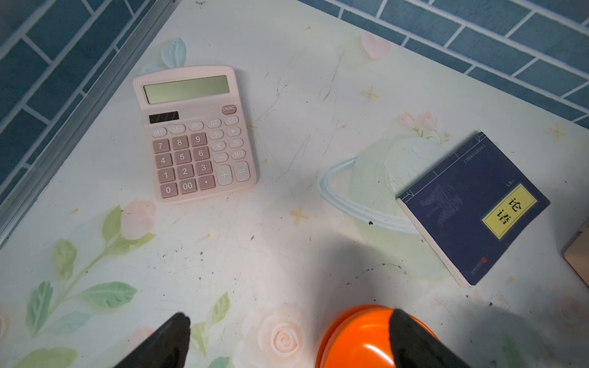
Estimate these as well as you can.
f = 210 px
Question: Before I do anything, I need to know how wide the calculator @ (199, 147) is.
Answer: ~11.4 cm

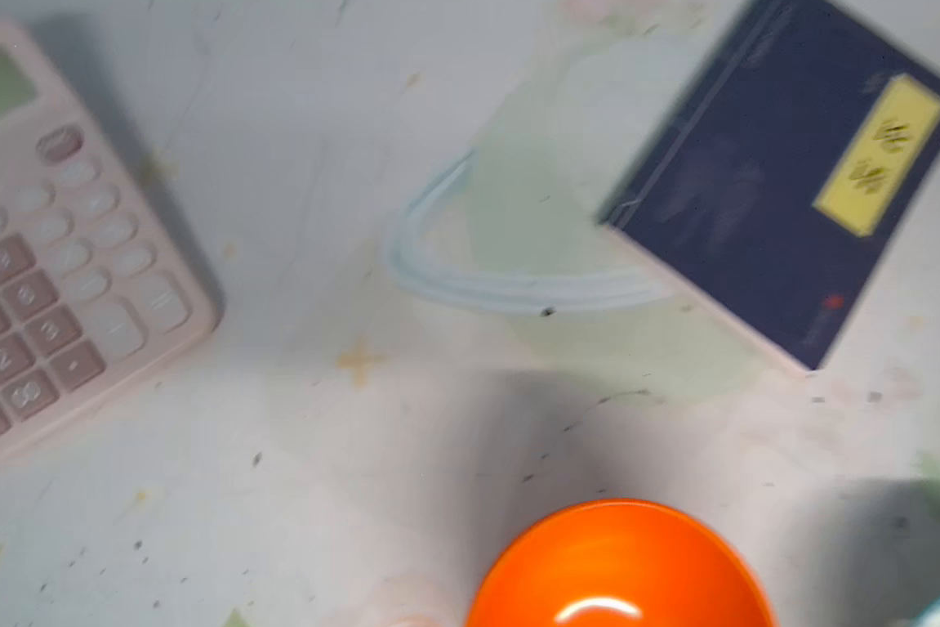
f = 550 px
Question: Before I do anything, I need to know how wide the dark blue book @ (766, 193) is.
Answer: ~13.3 cm

